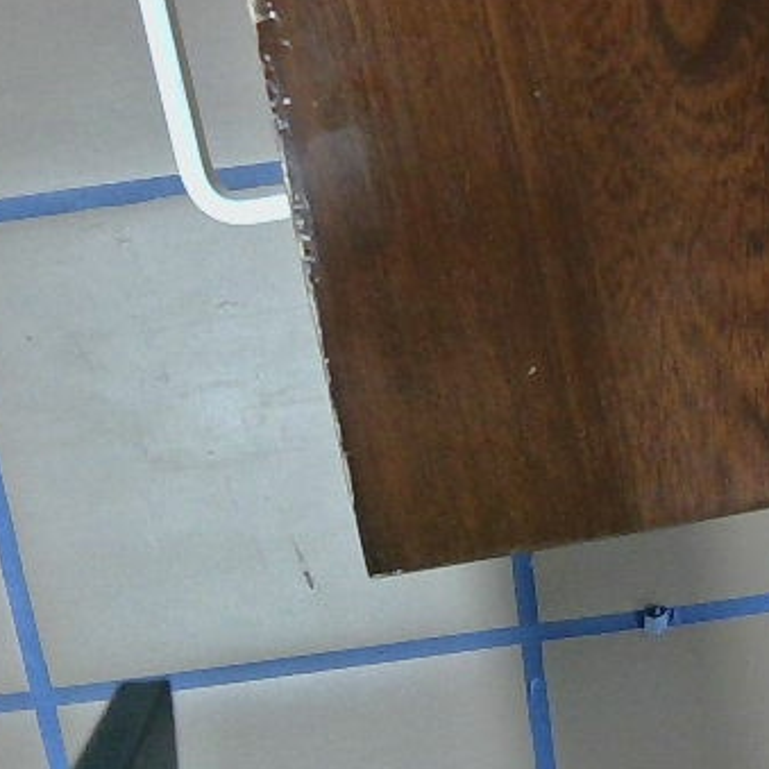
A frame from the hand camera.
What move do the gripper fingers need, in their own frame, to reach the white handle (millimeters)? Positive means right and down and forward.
[-84, -117, 167]
